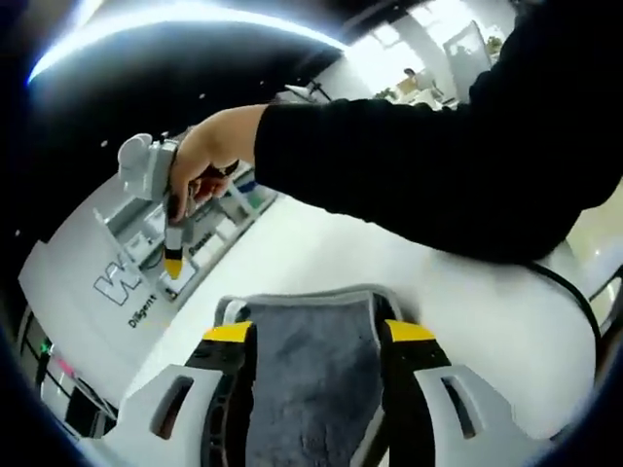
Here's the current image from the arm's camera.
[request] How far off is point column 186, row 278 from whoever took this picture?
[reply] 193.3 cm
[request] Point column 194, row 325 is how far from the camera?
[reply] 45.8 cm
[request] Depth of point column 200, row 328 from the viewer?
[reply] 40.9 cm
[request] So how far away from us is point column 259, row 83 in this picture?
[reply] 318.3 cm
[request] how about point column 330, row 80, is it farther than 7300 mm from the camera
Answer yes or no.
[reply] no
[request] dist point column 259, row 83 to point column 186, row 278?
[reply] 368.3 cm
